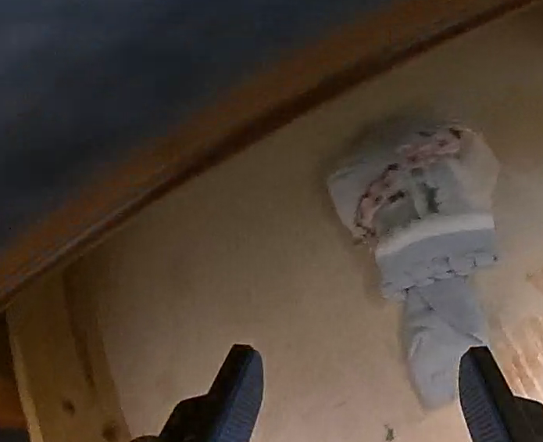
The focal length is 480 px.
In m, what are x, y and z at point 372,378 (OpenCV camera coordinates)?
(0.044, 0.071, 0.206)

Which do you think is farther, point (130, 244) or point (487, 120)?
point (130, 244)

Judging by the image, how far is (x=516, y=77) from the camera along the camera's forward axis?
0.23 meters

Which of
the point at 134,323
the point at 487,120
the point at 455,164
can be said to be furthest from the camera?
the point at 134,323

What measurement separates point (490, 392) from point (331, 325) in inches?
5.36

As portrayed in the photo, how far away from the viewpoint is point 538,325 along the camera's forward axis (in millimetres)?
185

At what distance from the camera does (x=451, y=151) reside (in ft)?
0.62

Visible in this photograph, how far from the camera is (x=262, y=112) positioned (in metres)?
0.10

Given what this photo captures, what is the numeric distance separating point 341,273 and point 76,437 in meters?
0.15

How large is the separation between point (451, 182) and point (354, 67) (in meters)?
0.11

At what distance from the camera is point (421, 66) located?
0.26 metres

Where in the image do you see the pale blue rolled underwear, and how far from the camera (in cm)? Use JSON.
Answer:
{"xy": [422, 234], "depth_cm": 18.9}

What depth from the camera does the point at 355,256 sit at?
230 millimetres

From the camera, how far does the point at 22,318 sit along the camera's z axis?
217 millimetres

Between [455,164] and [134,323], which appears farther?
[134,323]

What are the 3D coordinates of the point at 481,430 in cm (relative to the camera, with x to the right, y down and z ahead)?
(4.4, 4.6, 8.9)

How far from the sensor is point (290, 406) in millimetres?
216

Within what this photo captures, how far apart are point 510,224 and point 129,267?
0.699 feet
